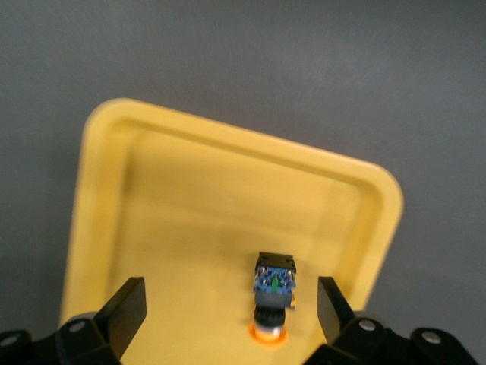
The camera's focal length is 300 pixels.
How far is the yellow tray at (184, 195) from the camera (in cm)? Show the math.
Real span ≈ 26.6 cm
Opposite edges: (74, 217), (368, 294)
Span in pixels = √((368 - 74)² + (294 - 217)²) = 304 px
Depth = focal length · real span / span in pixels = 300 · 26.6 / 304 = 26.2 cm
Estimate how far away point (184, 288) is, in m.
0.294
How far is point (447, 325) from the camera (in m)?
0.282
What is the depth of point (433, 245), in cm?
26.7
